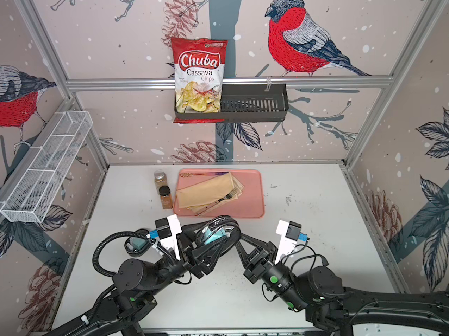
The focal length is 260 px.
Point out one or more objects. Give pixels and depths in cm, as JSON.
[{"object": "brown spice bottle black cap", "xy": [166, 198], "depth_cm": 101.0}, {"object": "tan spice jar", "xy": [161, 180], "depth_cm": 105.6}, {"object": "black fork on tray", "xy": [231, 193], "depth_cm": 109.6}, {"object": "white wire mesh basket", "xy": [51, 161], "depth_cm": 81.4}]
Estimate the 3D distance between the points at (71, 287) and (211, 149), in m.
0.786
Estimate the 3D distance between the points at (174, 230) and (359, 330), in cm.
52.4
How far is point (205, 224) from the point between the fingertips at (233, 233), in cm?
6.7
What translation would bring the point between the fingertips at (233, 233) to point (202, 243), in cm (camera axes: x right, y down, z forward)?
-6.8, 1.2, -4.3
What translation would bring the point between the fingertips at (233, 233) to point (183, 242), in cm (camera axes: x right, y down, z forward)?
-10.9, 1.6, -2.2
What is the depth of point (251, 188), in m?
1.118
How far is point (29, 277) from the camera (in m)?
0.782
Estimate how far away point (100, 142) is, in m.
1.177
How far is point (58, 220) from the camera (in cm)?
92.5
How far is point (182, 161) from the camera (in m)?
1.271
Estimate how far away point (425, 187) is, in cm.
80.9
